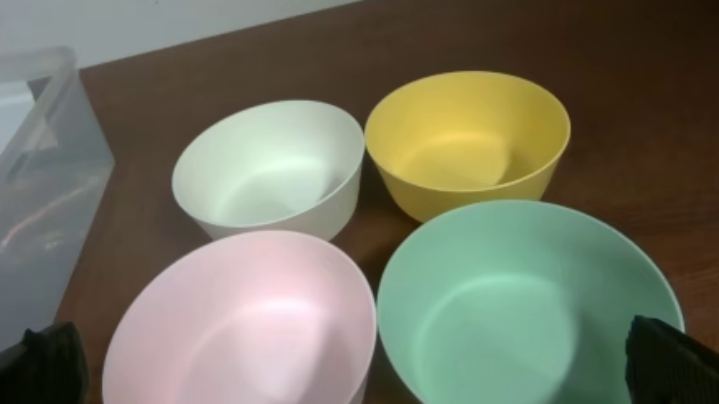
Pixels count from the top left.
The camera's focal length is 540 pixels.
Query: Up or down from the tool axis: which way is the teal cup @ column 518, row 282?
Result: Down
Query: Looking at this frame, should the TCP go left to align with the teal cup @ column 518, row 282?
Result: No
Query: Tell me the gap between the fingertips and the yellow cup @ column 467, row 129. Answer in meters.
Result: 0.31 meters
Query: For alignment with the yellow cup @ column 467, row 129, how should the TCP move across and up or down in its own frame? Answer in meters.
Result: 0.09 meters right / 0.07 meters down
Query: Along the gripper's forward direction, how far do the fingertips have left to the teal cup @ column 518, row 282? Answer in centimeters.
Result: 16 centimeters
